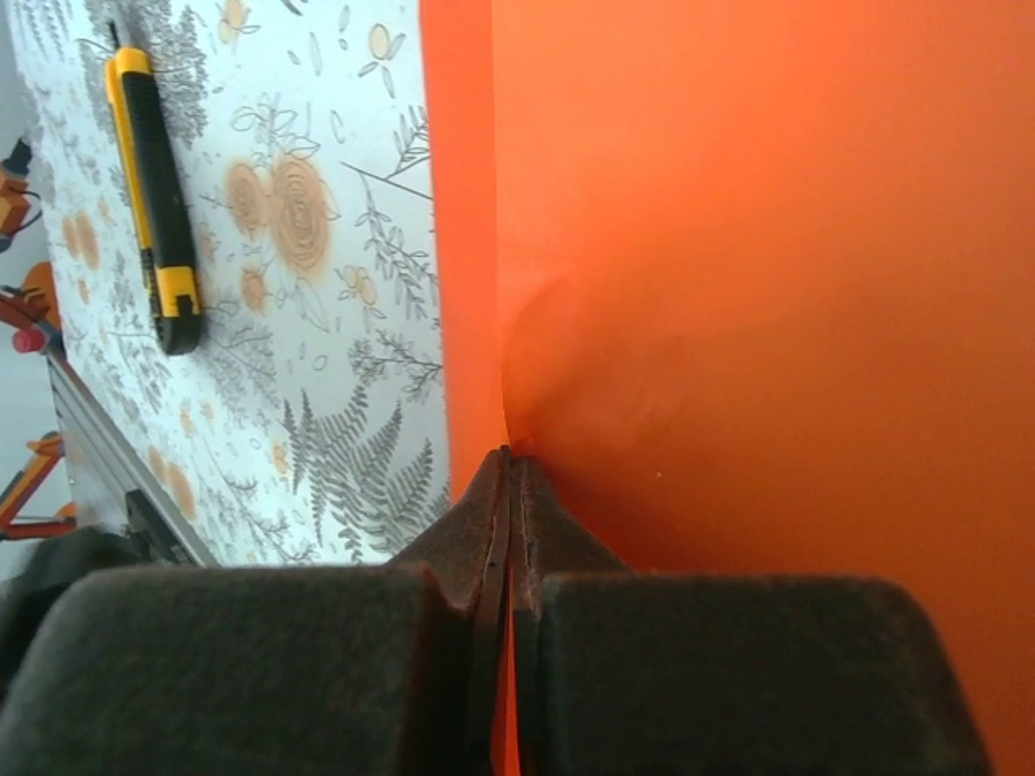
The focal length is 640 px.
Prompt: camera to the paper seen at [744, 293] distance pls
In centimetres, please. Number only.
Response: 13.0

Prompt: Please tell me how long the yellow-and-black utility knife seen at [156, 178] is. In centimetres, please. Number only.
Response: 14.5

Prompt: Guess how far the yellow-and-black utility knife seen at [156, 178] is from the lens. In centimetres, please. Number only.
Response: 29.7

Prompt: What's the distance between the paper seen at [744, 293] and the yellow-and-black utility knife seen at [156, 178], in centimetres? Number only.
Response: 28.5

